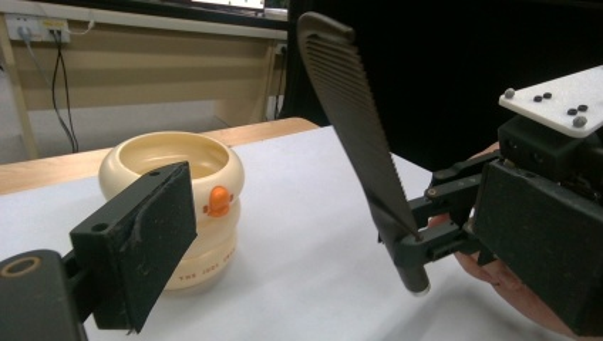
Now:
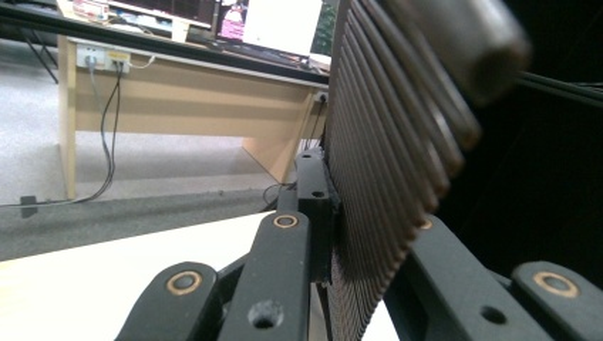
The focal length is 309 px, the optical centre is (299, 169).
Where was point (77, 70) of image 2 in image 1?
[12, 44]
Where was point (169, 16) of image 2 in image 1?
out of view
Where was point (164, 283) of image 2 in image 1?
on the gripper
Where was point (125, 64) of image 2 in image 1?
[64, 32]
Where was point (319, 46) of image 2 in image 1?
[272, 1]
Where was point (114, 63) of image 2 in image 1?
[51, 32]
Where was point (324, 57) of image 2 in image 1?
[279, 11]
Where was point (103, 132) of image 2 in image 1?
[57, 110]
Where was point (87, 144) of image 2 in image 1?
[48, 128]
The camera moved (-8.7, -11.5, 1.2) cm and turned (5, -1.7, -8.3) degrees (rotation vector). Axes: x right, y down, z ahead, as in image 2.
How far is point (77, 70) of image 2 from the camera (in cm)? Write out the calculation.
Same point in image 1: (12, 44)
Lens distortion: small
Without the rotation = (12, 44) rotated by (-5, 1.7, 8.3) degrees = (56, 40)
Parallax in y = 40 - 70 = -30 px
Pixels from centre = 40 - 169 = -129 px
Depth = (focal length * move down - pixels from centre * move ahead) / parallax = (309 * (-11.5) - (-129) * 1.2) / (-30) = (-3553.5 - (-154.8)) / (-30) = -3398.7 / (-30) = 113.3 cm
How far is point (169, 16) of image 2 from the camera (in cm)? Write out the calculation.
Same point in image 1: out of view, so can't triangulate
Depth by eye ≈ 143.0 cm
